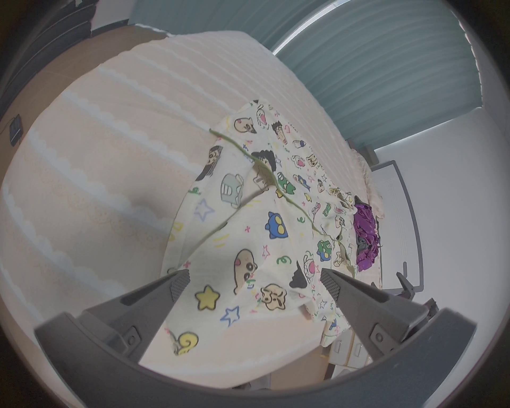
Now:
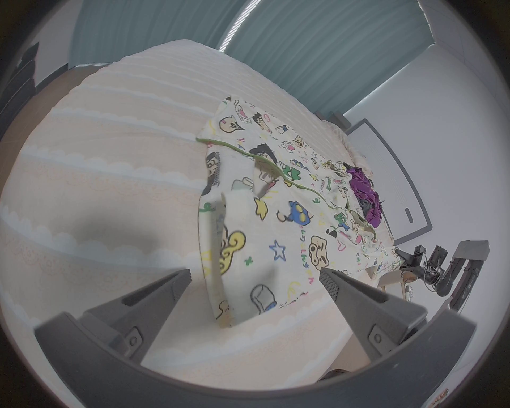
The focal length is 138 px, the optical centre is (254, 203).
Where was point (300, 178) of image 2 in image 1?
[293, 193]
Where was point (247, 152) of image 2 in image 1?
[249, 154]
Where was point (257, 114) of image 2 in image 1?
[278, 123]
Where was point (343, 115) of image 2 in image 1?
[374, 150]
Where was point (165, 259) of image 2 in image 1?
[144, 215]
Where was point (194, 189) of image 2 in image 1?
[188, 171]
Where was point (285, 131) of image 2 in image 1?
[302, 146]
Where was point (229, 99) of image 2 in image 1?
[256, 101]
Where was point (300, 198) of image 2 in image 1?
[284, 212]
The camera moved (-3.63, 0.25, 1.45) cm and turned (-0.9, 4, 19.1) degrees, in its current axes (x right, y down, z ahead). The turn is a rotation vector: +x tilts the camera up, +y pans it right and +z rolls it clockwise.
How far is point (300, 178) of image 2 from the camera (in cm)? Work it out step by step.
Match in image 1: (293, 193)
Lens distortion: small
Corrected for the turn = (293, 193) rotated by (0.9, -4, -19.1) degrees = (277, 181)
Shift in x = 277 − 300 = -23 px
Pixels from centre = 277 − 254 = 23 px
Depth = (focal length × move right − pixels from centre × move ahead) / shift = (138 × (-3.63) − 23 × 1.45) / (-23) = (-500.94 − 33.35) / (-23) = -534.29 / (-23) = 23.2 cm
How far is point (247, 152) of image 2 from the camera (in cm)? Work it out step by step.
Match in image 1: (249, 154)
Lens distortion: small
Corrected for the turn = (249, 154) rotated by (0.9, -4, -19.1) degrees = (223, 157)
Shift in x = 223 − 247 = -24 px
Pixels from centre = 223 − 254 = -31 px
Depth = (focal length × move right − pixels from centre × move ahead) / shift = (138 × (-3.63) − (-31) × 1.45) / (-24) = (-500.94 − (-44.95)) / (-24) = -455.99 / (-24) = 19.0 cm
